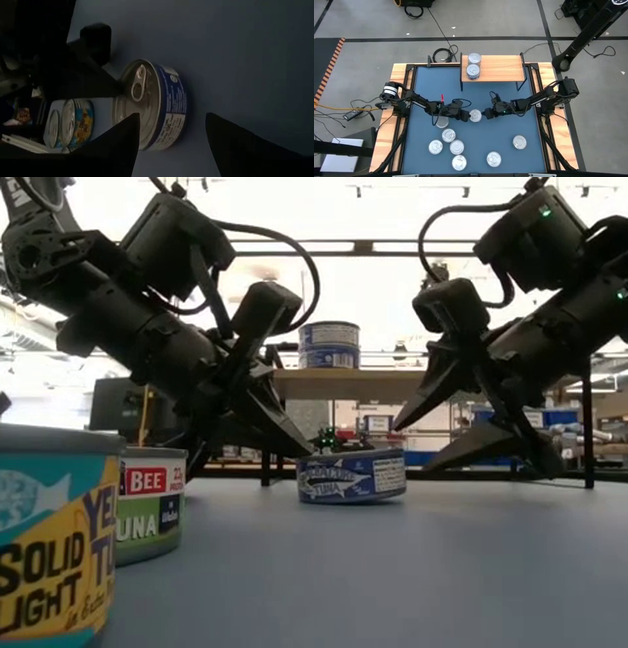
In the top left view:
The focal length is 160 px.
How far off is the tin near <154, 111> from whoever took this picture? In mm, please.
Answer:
131 mm, roughly.
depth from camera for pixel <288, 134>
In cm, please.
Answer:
The camera is 9.8 cm from pixel <288, 134>.
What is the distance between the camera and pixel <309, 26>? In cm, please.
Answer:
The camera is 9.8 cm from pixel <309, 26>.
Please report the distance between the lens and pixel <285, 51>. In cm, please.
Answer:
10.5 cm from the camera.
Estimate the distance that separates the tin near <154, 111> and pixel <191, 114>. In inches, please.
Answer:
Close to 1.5 in.
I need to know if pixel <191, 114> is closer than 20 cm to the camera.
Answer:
Yes.
